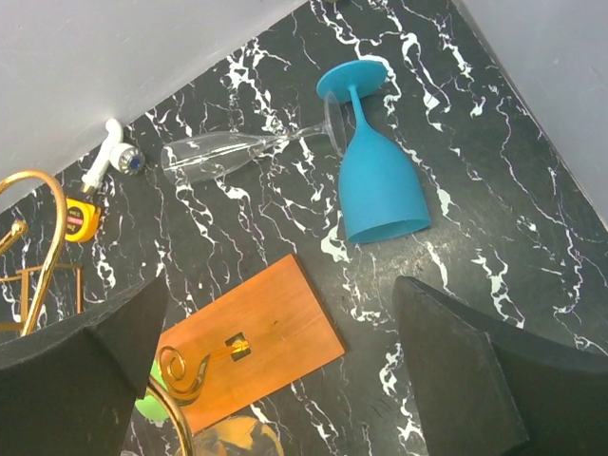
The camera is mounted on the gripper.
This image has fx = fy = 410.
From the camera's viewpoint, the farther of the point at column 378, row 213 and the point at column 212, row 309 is the point at column 212, row 309.
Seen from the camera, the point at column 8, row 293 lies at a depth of 23.5 inches.
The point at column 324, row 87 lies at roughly 17.0 inches from the camera.
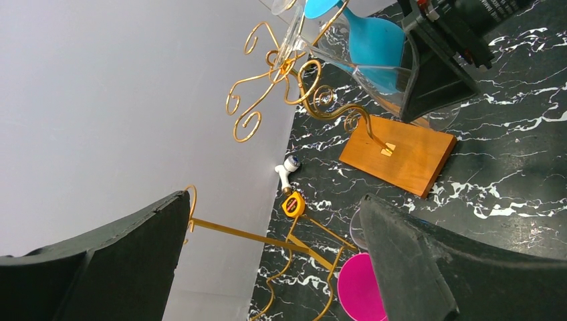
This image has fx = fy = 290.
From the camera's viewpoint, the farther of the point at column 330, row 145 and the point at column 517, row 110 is the point at column 330, row 145.
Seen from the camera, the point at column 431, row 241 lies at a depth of 3.3 inches.
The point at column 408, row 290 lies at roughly 3.8 inches from the camera.
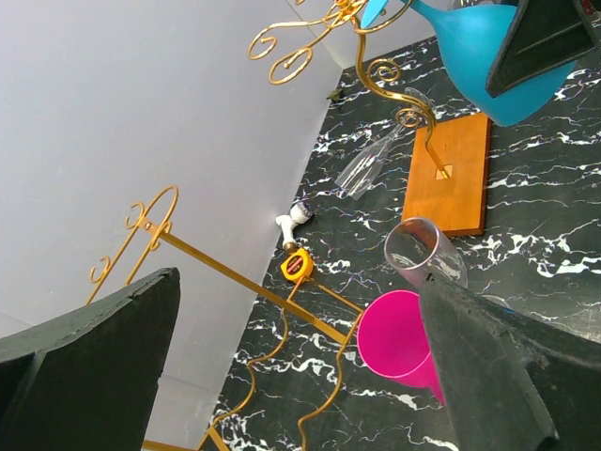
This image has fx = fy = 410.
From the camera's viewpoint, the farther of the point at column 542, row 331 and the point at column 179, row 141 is the point at column 179, row 141.
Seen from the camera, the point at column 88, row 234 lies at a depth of 23.3 inches.
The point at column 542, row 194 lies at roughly 20.9 inches from the camera.
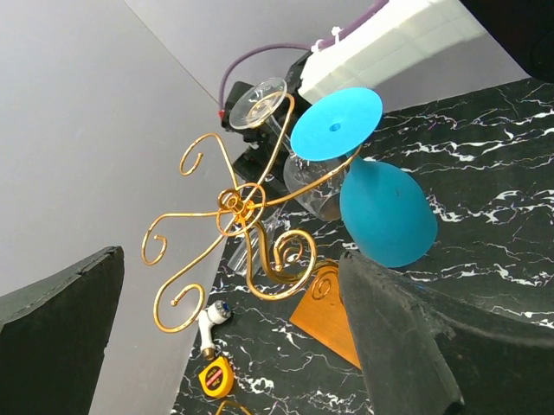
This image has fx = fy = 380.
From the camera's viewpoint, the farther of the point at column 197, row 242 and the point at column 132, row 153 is the point at column 197, row 242.
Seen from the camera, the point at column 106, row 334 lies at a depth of 4.9 inches.
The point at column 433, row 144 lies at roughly 26.2 inches from the camera.
